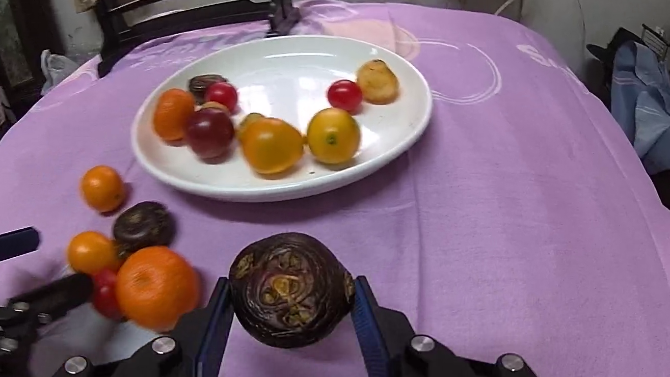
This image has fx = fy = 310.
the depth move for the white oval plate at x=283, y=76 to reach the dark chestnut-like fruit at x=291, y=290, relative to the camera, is closer
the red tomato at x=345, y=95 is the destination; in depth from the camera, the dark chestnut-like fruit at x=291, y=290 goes farther
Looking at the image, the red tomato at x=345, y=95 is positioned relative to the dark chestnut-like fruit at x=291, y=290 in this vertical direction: up.
